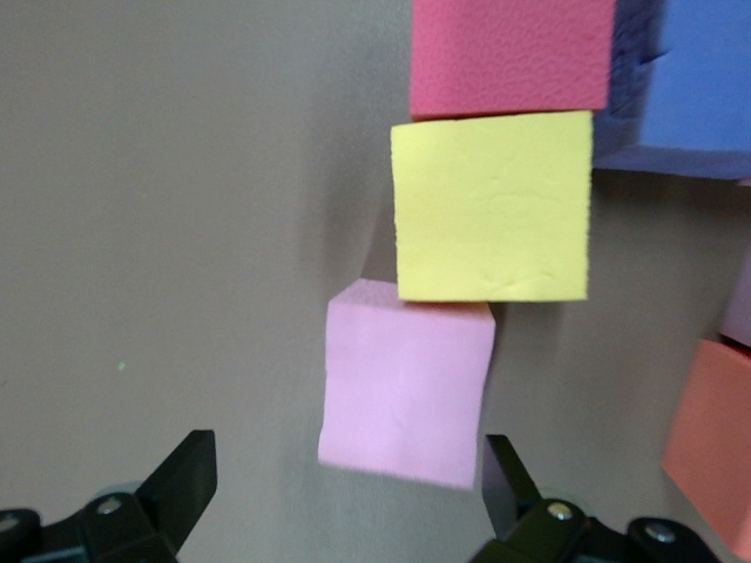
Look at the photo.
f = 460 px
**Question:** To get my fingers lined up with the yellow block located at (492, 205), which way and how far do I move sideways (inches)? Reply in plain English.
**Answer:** My estimate is 1.8 inches right.

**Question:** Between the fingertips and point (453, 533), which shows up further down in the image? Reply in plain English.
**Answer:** Point (453, 533) is further down in the image.

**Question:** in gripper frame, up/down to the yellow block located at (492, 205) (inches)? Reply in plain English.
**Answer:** Offset is 3.5 inches up.

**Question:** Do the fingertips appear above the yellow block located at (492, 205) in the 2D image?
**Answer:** No.

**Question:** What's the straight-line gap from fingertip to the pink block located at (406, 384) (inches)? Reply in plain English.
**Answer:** Close to 1.4 inches.

